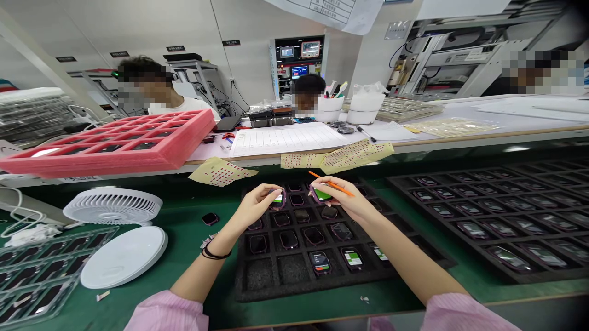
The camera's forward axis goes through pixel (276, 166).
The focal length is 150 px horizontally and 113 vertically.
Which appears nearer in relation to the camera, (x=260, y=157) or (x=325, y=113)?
(x=260, y=157)

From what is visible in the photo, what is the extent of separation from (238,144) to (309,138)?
198mm

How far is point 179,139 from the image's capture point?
1.081ft

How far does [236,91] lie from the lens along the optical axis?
2801 mm

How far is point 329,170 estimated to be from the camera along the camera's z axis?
17.04 inches

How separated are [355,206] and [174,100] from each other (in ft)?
4.09

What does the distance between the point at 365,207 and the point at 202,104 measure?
3.875 ft

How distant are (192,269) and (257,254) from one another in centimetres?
13.4

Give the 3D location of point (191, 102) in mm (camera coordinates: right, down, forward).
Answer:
(-564, -568, 978)

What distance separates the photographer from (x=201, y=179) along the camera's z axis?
0.42 metres

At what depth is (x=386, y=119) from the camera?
0.51m

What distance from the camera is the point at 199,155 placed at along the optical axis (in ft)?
1.23

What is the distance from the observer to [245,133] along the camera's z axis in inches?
18.93

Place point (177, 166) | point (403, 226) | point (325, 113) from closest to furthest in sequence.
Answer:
point (177, 166)
point (403, 226)
point (325, 113)

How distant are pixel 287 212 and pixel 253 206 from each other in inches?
7.82

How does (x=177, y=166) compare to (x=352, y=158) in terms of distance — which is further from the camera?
(x=352, y=158)

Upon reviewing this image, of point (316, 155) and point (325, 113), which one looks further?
point (325, 113)

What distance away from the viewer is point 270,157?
36.4cm

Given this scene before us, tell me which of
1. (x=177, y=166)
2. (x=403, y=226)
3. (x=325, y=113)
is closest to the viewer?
(x=177, y=166)

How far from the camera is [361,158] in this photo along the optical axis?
1.305 feet

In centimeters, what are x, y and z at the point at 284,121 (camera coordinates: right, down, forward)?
(3.2, -23.0, 56.2)

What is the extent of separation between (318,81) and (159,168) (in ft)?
3.14

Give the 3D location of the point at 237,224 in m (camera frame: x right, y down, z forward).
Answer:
(-0.065, 0.131, 0.250)
